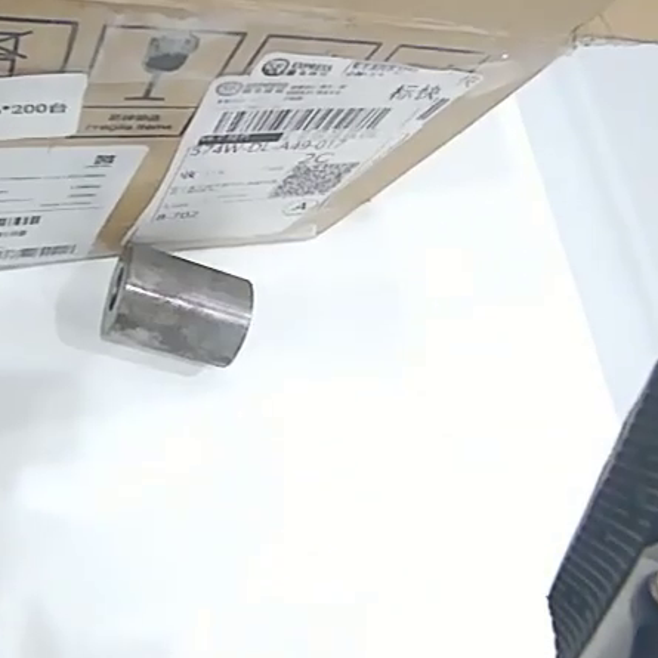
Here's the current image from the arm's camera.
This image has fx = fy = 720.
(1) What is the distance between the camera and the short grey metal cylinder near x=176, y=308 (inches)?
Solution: Around 10.5 inches.
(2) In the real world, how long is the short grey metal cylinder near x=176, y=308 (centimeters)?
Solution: Around 5.4 centimeters.
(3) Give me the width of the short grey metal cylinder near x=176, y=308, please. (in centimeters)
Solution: Around 3.7 centimeters.
